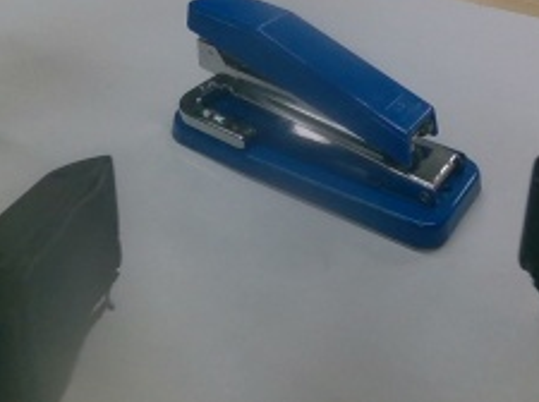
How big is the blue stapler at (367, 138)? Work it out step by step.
Actual span: about 13.0 cm
Edges: (200, 61), (478, 190)
Span in the image = sqrt((478 - 200)^2 + (190 - 61)^2) = 306 px
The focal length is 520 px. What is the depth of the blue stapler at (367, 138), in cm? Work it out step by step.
Depth = focal length * actual span / span in the image = 520 * 13.0 / 306 = 22.1 cm
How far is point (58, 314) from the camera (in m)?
0.07
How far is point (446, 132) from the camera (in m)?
0.24
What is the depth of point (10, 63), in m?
0.31
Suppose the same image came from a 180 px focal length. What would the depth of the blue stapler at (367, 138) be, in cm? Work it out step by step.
Depth = focal length * actual span / span in the image = 180 * 13.0 / 306 = 7.6 cm
